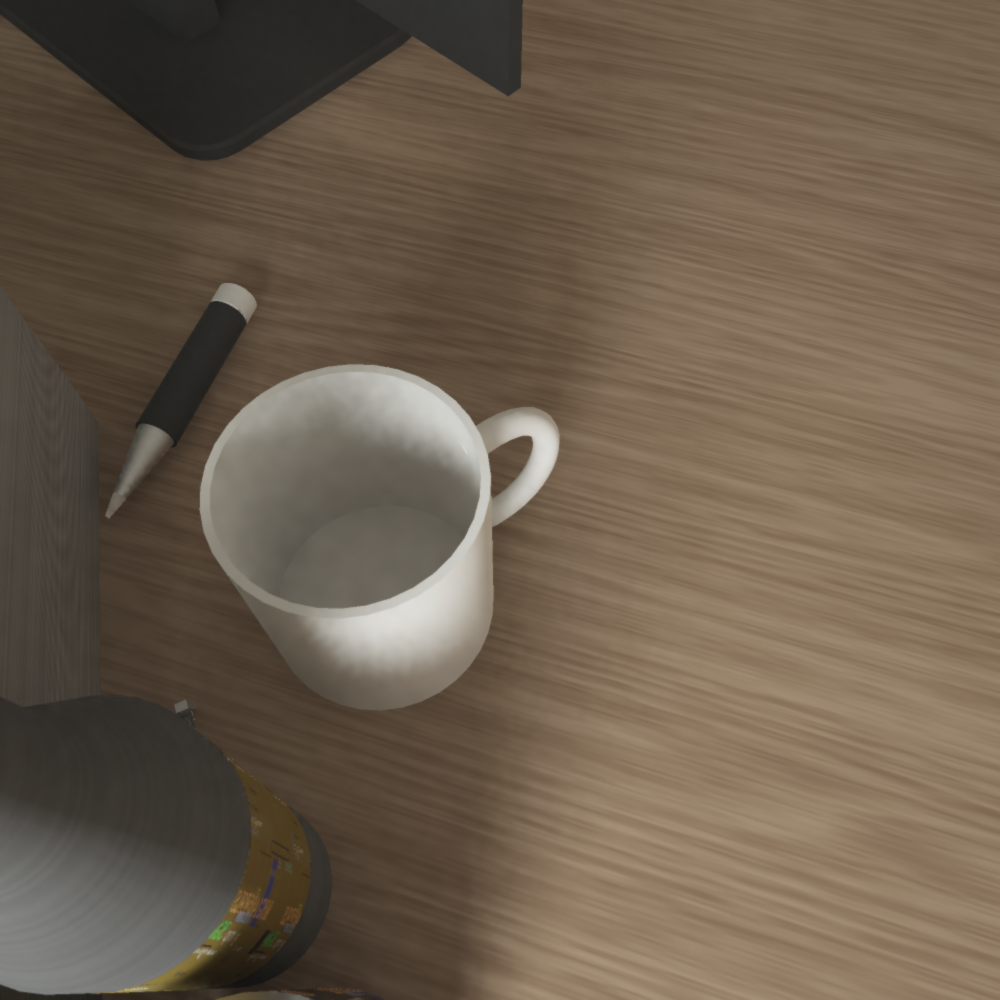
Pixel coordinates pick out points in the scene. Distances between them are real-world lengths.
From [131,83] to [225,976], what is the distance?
45.6 cm

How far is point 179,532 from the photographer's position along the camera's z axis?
14.89 inches

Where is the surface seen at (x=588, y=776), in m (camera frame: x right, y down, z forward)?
(0.032, 0.102, 0.331)

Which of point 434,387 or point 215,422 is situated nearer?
point 434,387

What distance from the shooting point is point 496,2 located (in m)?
0.355

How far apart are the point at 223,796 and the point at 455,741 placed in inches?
5.94

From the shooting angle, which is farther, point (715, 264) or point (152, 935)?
point (715, 264)

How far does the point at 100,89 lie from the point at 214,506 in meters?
0.346

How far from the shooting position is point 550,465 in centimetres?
34.0

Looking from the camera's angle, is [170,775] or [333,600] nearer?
[170,775]

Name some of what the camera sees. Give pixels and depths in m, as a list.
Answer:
- marker (184, 386): 0.392 m

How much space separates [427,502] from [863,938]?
0.727 ft

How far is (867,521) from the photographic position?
0.380m

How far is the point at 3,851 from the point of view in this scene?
140mm

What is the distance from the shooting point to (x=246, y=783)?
224 millimetres

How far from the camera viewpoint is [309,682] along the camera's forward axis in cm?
33.5

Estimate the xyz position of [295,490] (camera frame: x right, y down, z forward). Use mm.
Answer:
(-77, -4, 340)

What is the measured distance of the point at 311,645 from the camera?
0.281 m
